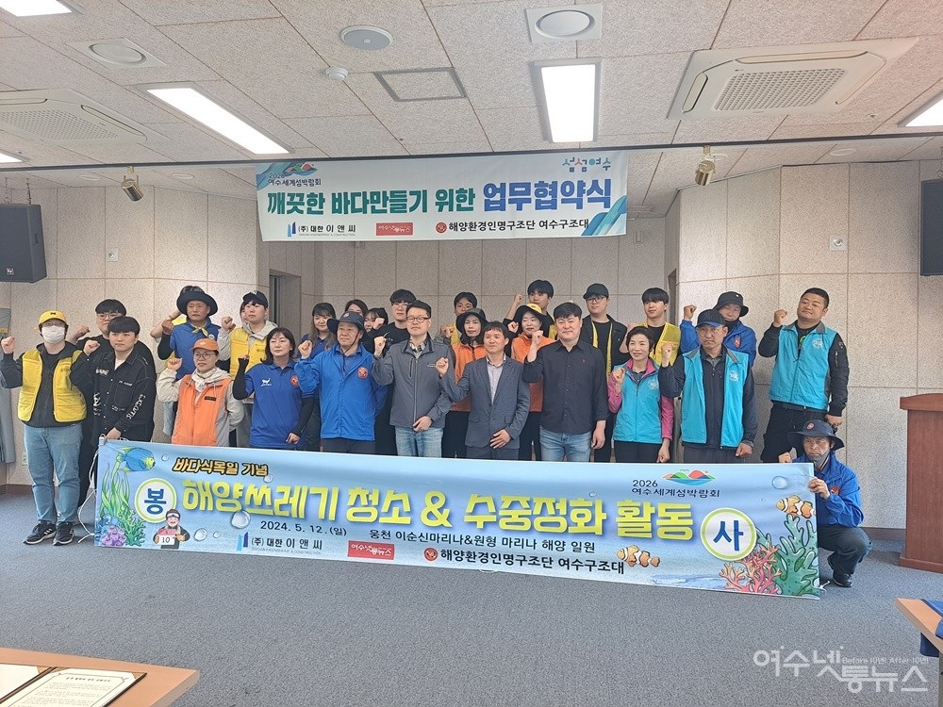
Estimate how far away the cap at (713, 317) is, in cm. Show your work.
Opposite edges: (696, 323), (726, 322)
Real size ≈ 19.8 cm
Size in pixels = √((726 − 696)² + (323 − 322)²) = 30 px
Focal length ≈ 650 px
Distance = focal length × real size ÷ size in pixels = 650 × 19.8 ÷ 30 = 429.0 cm
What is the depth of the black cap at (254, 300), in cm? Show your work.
Opposite edges: (242, 299), (268, 302)
Real size ≈ 21.1 cm
Size in pixels = √((268 − 242)² + (302 − 299)²) = 26 px
Distance = focal length × real size ÷ size in pixels = 650 × 21.1 ÷ 26 = 527.5 cm
